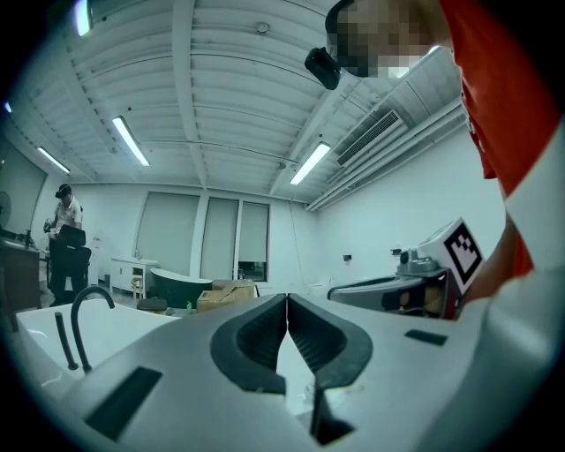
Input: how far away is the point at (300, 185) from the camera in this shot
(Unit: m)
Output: Its depth is about 3.36 meters.
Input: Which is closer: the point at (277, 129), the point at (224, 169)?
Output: Pretty sure it's the point at (277, 129).
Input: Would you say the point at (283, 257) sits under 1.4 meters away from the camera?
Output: No
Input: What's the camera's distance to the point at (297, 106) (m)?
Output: Estimated at 1.42 meters.
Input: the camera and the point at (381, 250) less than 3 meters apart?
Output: Yes
